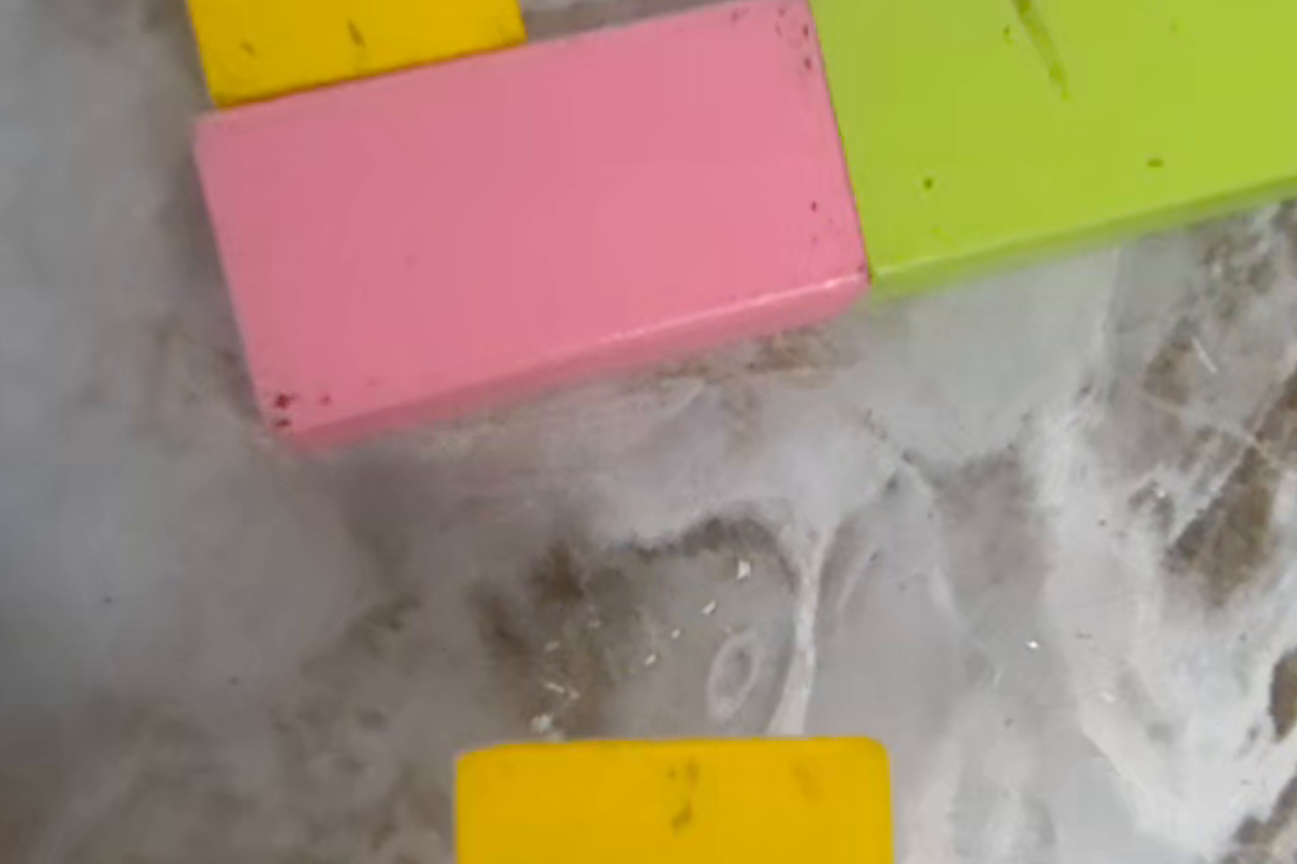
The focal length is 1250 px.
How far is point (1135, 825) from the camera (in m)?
0.144
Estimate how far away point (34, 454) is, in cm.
12.6
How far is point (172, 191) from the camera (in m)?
0.128
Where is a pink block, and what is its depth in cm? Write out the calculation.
Pixel: (514, 222)
Edge pixels: (231, 288), (837, 145)
Size in pixels = √((837 - 231)² + (288 - 145)²) = 623 px
True size ≈ 5.9 cm
Distance from the camera = focal length × true size / size in pixels = 1250 × 5.9 / 623 = 11.8 cm
